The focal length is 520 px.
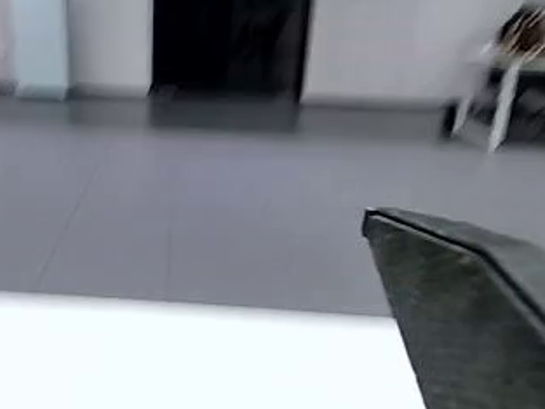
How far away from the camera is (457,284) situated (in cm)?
7.8

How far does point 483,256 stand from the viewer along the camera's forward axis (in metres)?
0.08

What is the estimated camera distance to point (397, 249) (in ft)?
0.31

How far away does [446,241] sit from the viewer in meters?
0.08

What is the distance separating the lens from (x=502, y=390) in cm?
6.9

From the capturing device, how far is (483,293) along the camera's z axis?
0.239 ft

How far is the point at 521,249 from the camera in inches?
3.08

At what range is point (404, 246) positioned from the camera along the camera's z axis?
0.302 ft
